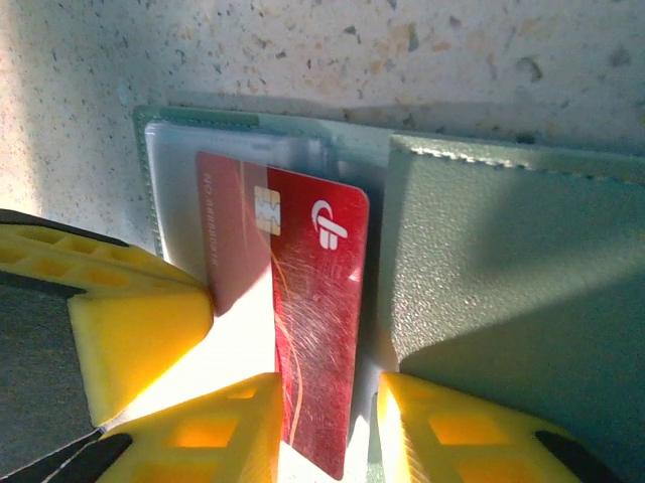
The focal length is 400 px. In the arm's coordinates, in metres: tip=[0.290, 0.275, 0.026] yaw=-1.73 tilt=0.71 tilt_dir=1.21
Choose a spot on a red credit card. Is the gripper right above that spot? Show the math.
Red credit card: pixel (317, 302)
Going straight down, the gripper lands at: (340, 383)
Gap right in the image ≈ -0.006 m
Gap up in the image ≈ 0.020 m
Image right, in the arm's axes = (cos(yaw), sin(yaw)) = (cos(-1.73), sin(-1.73)) = (-0.159, -0.987)
Image up, in the arm's axes = (-sin(yaw), cos(yaw)) = (0.987, -0.159)
Move = gap right × image right + gap up × image up = -0.006 × (-0.159, -0.987) + 0.020 × (0.987, -0.159) = (0.021, 0.003) m
New position = tip + move = (0.290, 0.275) + (0.021, 0.003) = (0.311, 0.278) m
Distance to move = √(0.021² + 0.003²) = 0.021 m
Lined up (within 0.02 m)? 0.021 ≥ 0.02, so no
